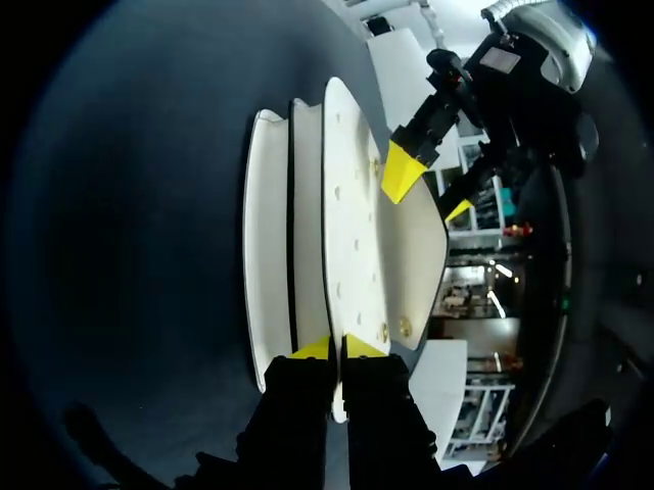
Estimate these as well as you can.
more distant of the spot at [320, 135] / the spot at [498, 365]: The spot at [498, 365].
distance the spot at [320, 135] to the spot at [437, 283]: 13.8 centimetres.
depth reading for the spot at [223, 154]: 11.0 centimetres.
the spot at [511, 203] ↔ the spot at [498, 365] distance: 215.9 centimetres.
shallower of the spot at [437, 283] and the spot at [335, 262]: The spot at [335, 262].
distant one of the spot at [511, 203], the spot at [230, 307]: The spot at [511, 203].
